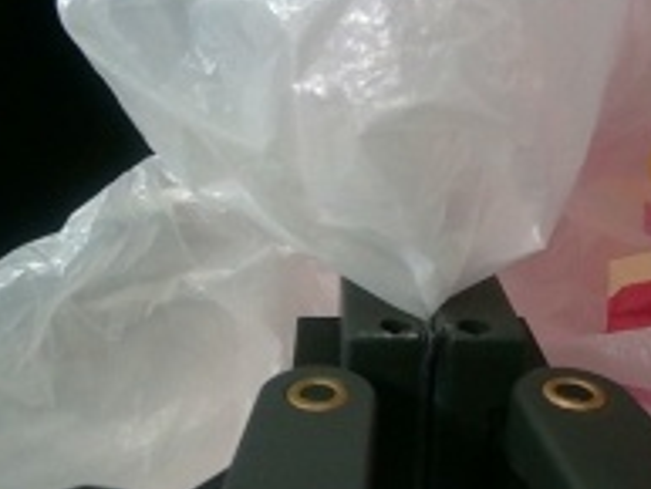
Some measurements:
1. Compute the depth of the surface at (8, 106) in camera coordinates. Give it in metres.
Looks like 1.126 metres.
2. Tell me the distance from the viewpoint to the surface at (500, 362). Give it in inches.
The surface at (500, 362) sits about 3.4 inches away.
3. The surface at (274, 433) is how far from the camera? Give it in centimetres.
Its depth is about 7.4 centimetres.
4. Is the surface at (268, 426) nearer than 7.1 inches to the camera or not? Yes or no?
Yes
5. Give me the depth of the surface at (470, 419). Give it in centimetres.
Around 8.8 centimetres.
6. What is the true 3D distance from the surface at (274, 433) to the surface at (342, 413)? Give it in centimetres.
Best guess: 0.8 centimetres.
